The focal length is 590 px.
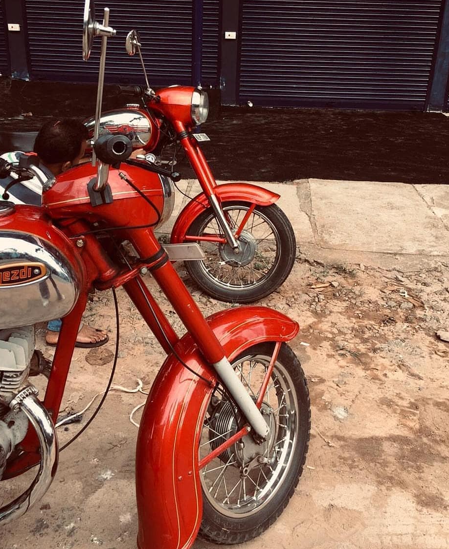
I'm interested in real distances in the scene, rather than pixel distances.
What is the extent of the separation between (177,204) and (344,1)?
6034mm

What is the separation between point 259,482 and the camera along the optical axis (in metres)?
2.26

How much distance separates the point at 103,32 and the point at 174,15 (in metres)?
8.73

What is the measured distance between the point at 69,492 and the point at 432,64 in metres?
9.21

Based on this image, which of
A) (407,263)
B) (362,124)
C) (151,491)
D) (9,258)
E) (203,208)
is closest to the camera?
(9,258)

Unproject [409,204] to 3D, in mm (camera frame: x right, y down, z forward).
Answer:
(1624, -613, 5185)

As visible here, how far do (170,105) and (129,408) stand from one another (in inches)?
64.8

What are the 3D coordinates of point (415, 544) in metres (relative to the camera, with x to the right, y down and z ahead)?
(0.71, 1.00, 2.18)

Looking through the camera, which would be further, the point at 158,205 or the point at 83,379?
the point at 83,379

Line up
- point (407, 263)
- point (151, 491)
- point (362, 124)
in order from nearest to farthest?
1. point (151, 491)
2. point (407, 263)
3. point (362, 124)

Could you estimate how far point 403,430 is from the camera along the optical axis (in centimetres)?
275

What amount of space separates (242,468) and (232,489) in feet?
0.96

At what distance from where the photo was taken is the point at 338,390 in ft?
9.90

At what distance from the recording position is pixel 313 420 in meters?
2.80

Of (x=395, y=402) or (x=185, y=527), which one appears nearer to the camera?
(x=185, y=527)

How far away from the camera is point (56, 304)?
1.53 meters

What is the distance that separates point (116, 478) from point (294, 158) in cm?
520

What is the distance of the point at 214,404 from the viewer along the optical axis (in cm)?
214

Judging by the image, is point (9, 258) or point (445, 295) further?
point (445, 295)

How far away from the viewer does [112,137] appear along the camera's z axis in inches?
53.6

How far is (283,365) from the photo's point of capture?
2.16 m

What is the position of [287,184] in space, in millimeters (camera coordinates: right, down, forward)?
(590, -843, 5534)

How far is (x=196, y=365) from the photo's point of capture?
1838 mm
